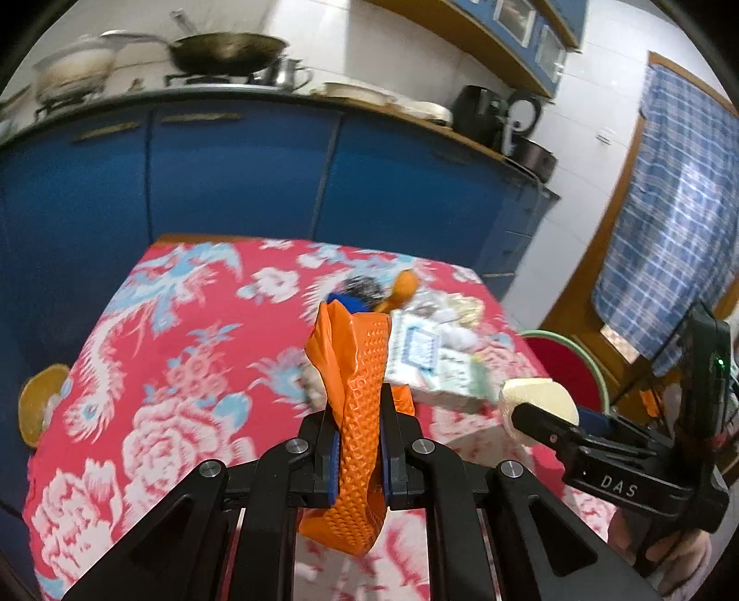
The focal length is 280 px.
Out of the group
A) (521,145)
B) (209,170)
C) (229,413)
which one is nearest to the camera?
(229,413)

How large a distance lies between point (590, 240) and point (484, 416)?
135.9 centimetres

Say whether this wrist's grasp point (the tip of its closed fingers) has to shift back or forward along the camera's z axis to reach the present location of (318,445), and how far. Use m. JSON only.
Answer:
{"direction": "back", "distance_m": 0.056}

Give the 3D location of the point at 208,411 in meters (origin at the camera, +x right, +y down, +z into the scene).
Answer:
(-0.123, 0.076, 0.193)

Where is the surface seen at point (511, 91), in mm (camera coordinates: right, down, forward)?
(752, -1135, 955)

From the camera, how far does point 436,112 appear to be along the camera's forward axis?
840 mm

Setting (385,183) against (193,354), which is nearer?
(193,354)

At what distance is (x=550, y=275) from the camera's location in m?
1.275

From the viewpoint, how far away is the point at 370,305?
29.7 cm

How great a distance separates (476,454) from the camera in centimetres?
22.2

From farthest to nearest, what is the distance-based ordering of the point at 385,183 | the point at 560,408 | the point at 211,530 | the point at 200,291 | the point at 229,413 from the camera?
the point at 385,183 → the point at 200,291 → the point at 229,413 → the point at 560,408 → the point at 211,530

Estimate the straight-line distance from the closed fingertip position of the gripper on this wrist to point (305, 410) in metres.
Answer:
0.111

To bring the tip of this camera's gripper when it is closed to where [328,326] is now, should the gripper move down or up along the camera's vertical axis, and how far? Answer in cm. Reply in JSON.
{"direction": "up", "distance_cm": 3.1}

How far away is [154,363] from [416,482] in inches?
9.83

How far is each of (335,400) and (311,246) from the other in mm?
382

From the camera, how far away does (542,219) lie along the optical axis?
1.233 metres

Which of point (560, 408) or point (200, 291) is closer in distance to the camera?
point (560, 408)

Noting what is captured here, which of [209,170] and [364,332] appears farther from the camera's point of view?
[209,170]

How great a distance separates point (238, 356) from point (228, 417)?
0.210 feet

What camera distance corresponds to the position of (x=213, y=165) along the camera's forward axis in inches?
16.90

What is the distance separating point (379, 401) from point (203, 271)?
0.323 meters

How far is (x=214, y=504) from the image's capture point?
4.9 centimetres

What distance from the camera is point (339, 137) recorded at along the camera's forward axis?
1.717 ft

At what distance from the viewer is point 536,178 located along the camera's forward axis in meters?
0.941

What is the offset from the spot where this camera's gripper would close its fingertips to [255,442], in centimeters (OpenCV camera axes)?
(-8.0, 5.9, 5.7)

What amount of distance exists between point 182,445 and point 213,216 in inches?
18.93

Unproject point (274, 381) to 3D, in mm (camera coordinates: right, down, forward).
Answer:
(-77, 57, 235)
